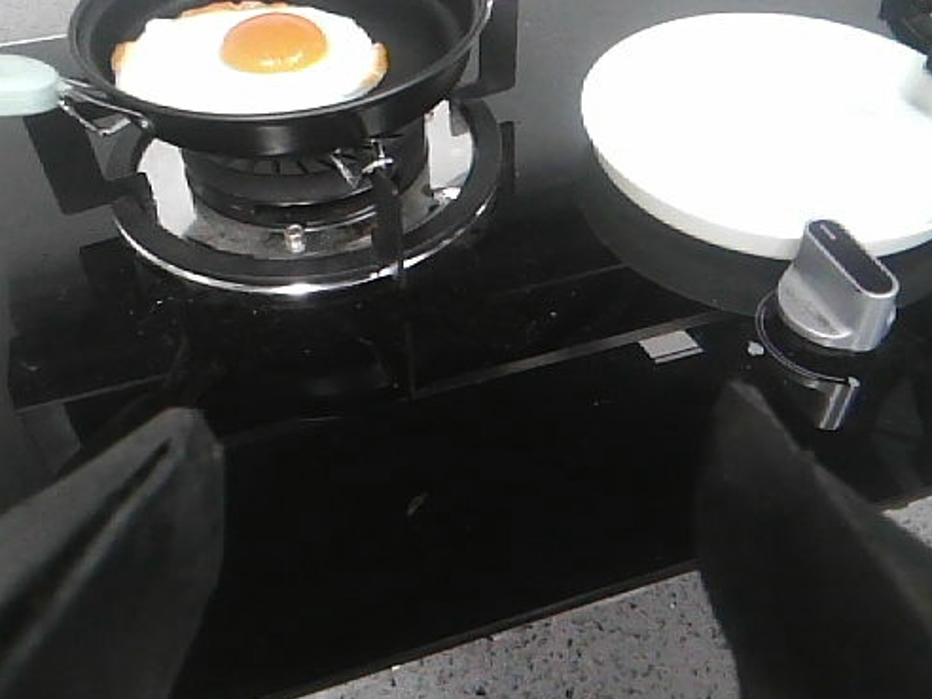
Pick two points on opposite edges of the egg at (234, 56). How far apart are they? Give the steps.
Physical size ≈ 10.9 cm
Edge pixels: (112, 56), (387, 56)
Size in the image = 387 - 112 = 275 px
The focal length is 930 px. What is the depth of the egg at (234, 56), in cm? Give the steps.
Distance = focal length · physical size / size in the image = 930 · 10.9 / 275 = 36.9 cm
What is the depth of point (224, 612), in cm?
27.4
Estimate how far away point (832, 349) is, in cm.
33.4
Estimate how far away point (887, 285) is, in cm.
31.4
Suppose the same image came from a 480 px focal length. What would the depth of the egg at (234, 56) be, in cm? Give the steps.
Distance = focal length · physical size / size in the image = 480 · 10.9 / 275 = 19.0 cm
